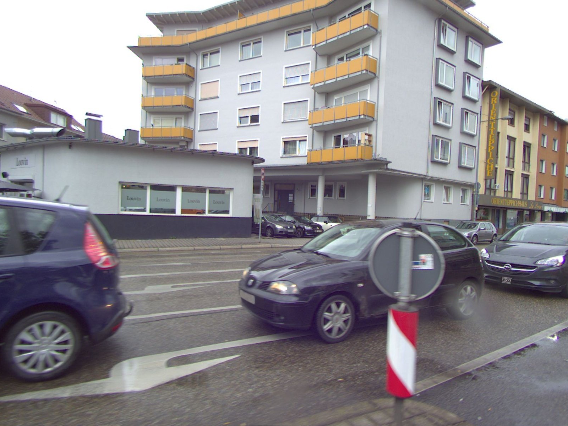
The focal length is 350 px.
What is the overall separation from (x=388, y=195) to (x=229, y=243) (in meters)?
15.7

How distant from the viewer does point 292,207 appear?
107 feet

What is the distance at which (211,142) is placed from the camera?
32064mm

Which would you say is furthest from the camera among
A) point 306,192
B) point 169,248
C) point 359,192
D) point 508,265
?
point 306,192

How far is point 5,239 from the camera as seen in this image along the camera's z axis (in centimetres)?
295

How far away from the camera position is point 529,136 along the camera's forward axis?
1521 inches

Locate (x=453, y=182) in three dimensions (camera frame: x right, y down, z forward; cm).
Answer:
(1400, -244, 2970)

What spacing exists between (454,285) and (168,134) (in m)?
31.2

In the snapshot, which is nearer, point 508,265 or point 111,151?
point 508,265

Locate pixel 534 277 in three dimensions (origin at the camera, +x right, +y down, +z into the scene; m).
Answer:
(4.89, 1.22, 7.09)

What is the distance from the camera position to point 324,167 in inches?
1062

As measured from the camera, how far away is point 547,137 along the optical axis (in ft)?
139

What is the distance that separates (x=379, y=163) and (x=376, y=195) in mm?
5087

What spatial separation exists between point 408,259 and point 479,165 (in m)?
34.4

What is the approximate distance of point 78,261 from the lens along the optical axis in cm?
311

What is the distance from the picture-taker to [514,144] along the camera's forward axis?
121ft

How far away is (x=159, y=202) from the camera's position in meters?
16.6

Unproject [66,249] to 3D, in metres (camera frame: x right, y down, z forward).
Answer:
(-2.04, 0.33, 3.18)

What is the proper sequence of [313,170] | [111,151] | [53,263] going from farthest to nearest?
[313,170] → [111,151] → [53,263]

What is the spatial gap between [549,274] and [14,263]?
8.52m

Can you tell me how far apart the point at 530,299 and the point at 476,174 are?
94.2 feet

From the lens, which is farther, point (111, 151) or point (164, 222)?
point (164, 222)

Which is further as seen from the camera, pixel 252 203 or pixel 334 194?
pixel 334 194
